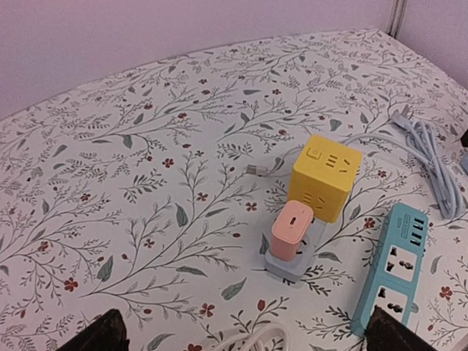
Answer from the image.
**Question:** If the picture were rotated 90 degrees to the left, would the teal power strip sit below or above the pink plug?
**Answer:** Above.

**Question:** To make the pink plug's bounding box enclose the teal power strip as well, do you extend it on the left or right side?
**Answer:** Right.

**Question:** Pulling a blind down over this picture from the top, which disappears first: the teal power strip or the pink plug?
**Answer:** The pink plug.

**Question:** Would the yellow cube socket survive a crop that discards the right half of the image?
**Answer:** No.

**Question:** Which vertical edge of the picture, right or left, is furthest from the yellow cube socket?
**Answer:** Left.

